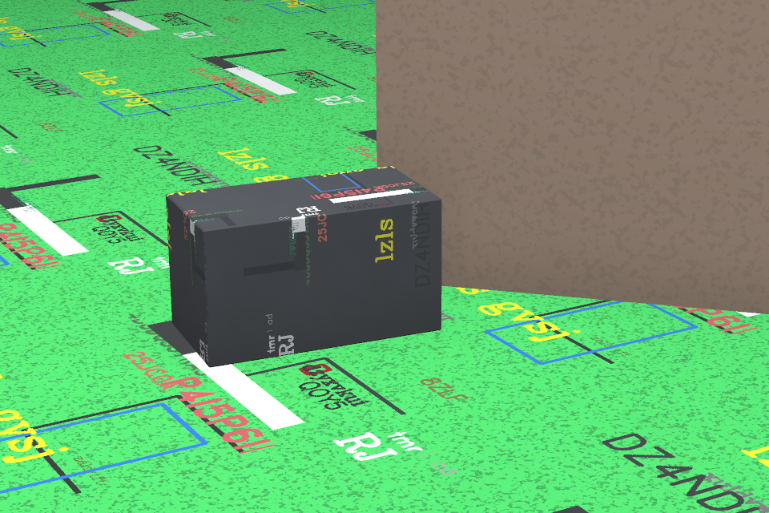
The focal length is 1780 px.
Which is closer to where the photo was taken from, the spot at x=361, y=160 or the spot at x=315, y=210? The spot at x=315, y=210.
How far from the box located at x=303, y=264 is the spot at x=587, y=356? 14.9cm.
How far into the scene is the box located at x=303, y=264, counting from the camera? 87.9cm.
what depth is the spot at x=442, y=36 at 93.8cm.
